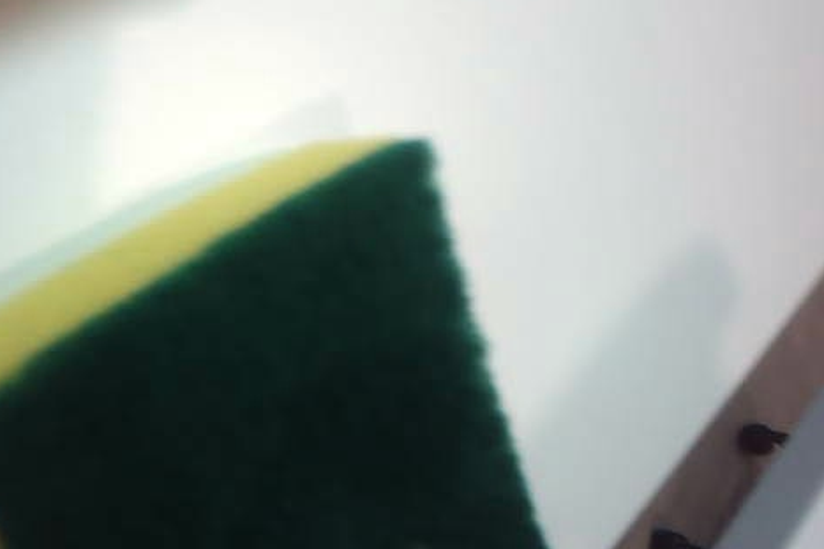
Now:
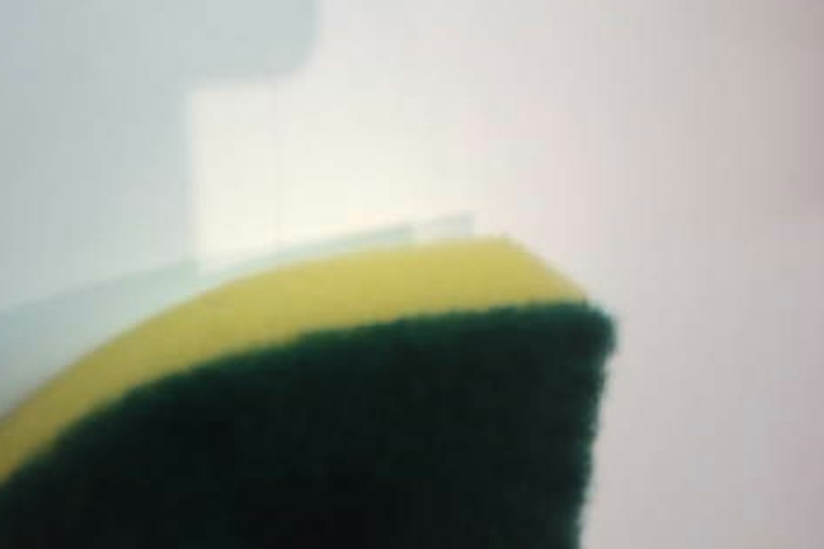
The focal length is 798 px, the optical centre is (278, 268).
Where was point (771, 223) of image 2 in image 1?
out of view
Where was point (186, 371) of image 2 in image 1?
moved
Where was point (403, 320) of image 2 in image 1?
moved
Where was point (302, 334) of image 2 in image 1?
moved
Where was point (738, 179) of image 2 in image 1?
out of view
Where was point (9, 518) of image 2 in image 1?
on the gripper
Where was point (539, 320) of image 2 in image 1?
moved
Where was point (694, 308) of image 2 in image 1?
out of view
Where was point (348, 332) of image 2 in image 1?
moved
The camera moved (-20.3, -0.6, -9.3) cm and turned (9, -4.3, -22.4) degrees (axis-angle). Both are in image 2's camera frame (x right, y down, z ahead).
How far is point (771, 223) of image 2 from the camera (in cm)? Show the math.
Same point in image 1: out of view, so can't triangulate
Depth by eye ≈ 14.9 cm
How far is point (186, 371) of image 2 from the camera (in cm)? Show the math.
Same point in image 1: it moved, so can't triangulate
Depth by eye ≈ 7.7 cm
